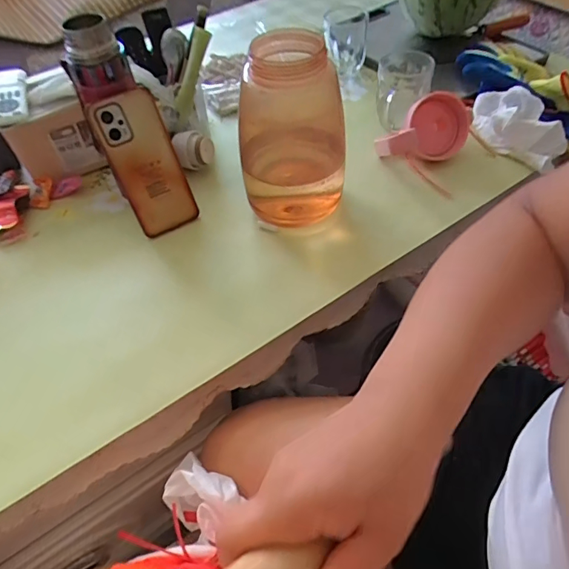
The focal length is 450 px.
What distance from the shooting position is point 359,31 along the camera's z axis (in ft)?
2.501

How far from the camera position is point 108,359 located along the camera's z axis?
17.70 inches

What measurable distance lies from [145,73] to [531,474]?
65.4 centimetres

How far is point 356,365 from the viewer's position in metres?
0.846

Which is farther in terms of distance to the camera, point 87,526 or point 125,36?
point 125,36

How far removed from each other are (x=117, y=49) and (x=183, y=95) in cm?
12.2

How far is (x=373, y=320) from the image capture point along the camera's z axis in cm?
83.9

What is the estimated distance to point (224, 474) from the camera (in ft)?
1.403

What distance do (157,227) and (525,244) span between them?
1.377 feet

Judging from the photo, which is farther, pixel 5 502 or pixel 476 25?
pixel 476 25

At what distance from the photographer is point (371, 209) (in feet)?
1.849

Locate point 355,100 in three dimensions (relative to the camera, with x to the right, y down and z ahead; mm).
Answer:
(124, -323, 786)

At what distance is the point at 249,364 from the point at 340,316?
12.5cm

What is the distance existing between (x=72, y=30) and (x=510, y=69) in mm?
635

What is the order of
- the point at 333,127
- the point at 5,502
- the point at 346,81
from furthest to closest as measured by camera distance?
the point at 346,81 → the point at 333,127 → the point at 5,502

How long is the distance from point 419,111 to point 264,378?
16.84 inches

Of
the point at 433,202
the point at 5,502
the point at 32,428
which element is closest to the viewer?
the point at 5,502

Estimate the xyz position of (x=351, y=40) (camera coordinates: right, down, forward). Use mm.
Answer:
(121, -438, 803)

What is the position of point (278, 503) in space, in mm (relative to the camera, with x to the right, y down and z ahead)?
(-3, 99, 202)

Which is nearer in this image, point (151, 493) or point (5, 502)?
point (5, 502)

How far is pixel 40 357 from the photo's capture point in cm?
45.3

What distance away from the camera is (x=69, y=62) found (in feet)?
1.610

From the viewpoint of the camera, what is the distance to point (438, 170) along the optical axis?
2.045 feet
